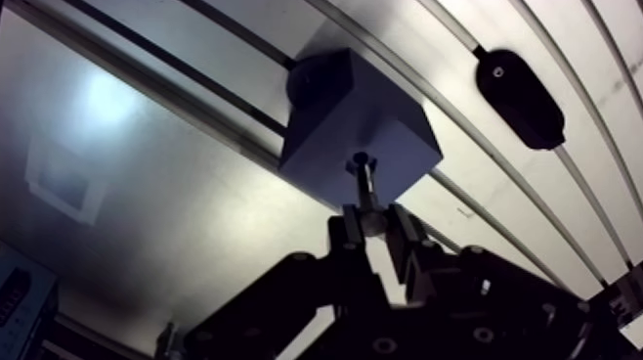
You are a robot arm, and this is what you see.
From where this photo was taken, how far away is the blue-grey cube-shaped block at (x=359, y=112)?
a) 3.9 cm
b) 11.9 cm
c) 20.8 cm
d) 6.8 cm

c)

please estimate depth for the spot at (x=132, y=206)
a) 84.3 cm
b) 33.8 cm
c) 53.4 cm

b)

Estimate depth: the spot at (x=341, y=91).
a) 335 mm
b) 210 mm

b)

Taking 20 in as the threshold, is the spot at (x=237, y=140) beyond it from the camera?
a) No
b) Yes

a)

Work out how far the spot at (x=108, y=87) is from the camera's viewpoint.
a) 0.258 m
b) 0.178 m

a)

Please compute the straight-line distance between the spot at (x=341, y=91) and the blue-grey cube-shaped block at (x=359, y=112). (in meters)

0.016 m

